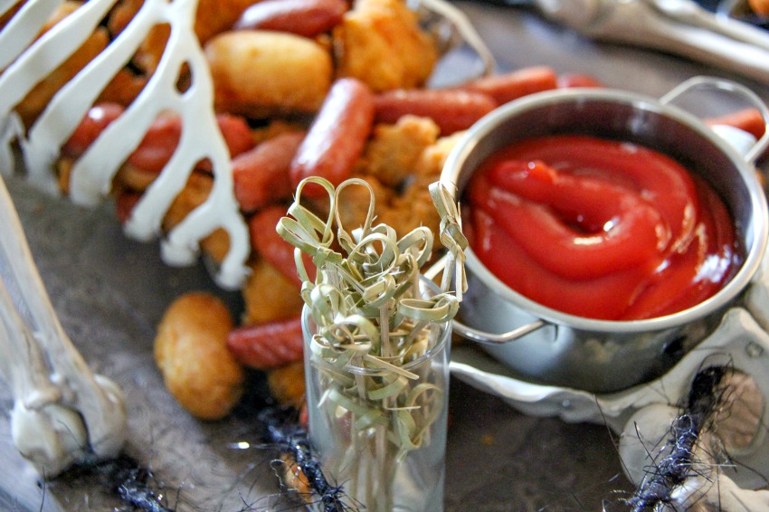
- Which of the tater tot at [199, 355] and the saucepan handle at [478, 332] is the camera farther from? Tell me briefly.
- I'd go with the tater tot.
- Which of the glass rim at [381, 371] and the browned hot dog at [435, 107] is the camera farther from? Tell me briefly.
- I'd go with the browned hot dog.
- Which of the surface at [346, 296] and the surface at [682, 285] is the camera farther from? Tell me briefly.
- I'd go with the surface at [682, 285].
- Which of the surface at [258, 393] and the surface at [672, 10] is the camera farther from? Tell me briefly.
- I'd go with the surface at [672, 10].
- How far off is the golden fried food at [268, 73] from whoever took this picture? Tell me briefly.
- 43.8cm or so.
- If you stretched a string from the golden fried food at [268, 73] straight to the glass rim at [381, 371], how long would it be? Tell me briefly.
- Roughly 17.5cm in a straight line.
